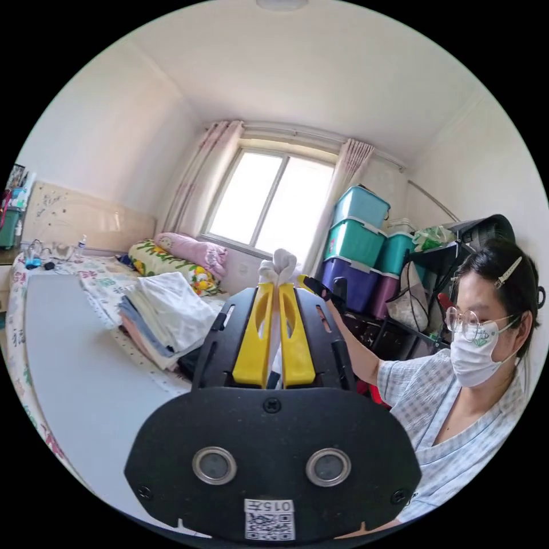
Q1. How far back from the lens is point (323,257) (m)?
A1. Point (323,257) sits 1.82 meters from the camera.

Q2. how far away is point (158,283) from the camera in this shot
(in m)
A2. From the viewpoint of this photo, point (158,283) is 0.74 meters away.

Q3. Would you say point (308,137) sits under 0.92 meters away from the camera? Reply YES or NO.
A3. NO.

Q4. How far away does point (210,271) sit from the point where this was shot (m)?
A4. From where the picture was taken, point (210,271) is about 1.81 meters away.

